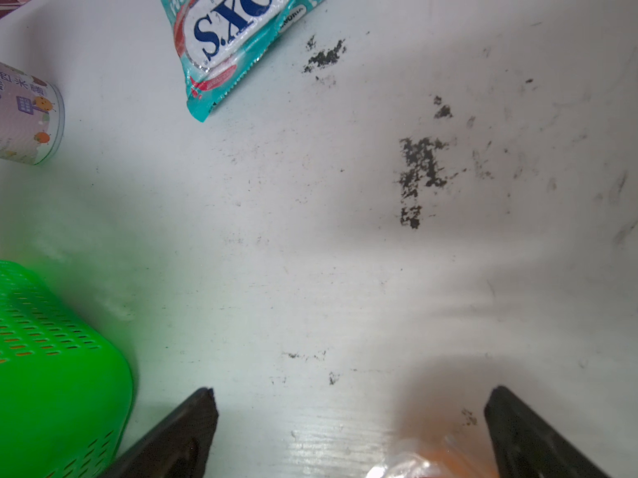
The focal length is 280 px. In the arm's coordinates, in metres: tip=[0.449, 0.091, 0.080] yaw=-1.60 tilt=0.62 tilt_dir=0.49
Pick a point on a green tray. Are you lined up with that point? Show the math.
Green tray: pixel (43, 378)
Spot straight below the gripper: (391, 347)
Offset right in the picture ~ -0.197 m
Offset up in the picture ~ -0.021 m
Picture right, in the arm's axes = (cos(yaw), sin(yaw)) = (cos(-1.60), sin(-1.60)) = (-0.029, -1.000)
Picture up, in the arm's axes = (-sin(yaw), cos(yaw)) = (1.000, -0.029)
Move = offset right * picture right + offset up * picture up = -0.197 * (-0.029, -1.000) + (-0.021) * (1.000, -0.029) = (-0.015, 0.198) m
Target = tip + move = (0.449, 0.091) + (-0.015, 0.198) = (0.434, 0.289) m
Length of the move = sqrt((-0.015)**2 + 0.198**2) = 0.199 m
Lined up (within 0.02 m)? 0.199 >= 0.02, so no
